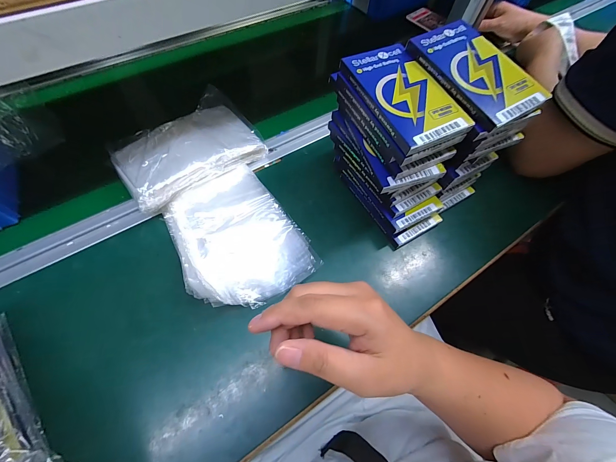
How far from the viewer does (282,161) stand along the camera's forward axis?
424 mm

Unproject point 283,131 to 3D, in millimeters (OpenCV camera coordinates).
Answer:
(-40, -164, 454)

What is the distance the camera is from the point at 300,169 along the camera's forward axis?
16.52 inches

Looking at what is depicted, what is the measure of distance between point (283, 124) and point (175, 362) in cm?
37.1

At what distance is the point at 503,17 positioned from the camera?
21.82 inches

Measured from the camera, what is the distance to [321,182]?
1.346 feet

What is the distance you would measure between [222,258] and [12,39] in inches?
9.57

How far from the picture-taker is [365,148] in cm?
31.8

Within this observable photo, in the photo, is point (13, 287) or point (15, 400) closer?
point (15, 400)

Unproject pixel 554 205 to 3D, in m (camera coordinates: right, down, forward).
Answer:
(0.385, -0.041, 0.431)

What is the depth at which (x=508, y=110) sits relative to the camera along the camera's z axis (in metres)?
0.263

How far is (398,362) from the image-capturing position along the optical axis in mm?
183

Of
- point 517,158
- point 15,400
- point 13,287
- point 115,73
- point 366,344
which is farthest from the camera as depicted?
point 115,73

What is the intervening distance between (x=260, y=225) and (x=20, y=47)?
248 mm

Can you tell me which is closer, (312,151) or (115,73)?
(312,151)

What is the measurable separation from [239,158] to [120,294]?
0.226 metres

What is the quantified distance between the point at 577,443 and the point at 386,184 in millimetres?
244

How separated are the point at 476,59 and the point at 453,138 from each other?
0.300 feet

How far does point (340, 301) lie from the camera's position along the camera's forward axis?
0.573 feet

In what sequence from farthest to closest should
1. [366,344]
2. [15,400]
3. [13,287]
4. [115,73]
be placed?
[115,73] → [13,287] → [15,400] → [366,344]

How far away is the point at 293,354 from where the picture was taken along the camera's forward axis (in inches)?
6.64

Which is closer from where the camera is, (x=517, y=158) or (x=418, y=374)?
(x=418, y=374)

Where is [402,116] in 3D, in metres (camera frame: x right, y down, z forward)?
(0.092, -0.111, 0.268)
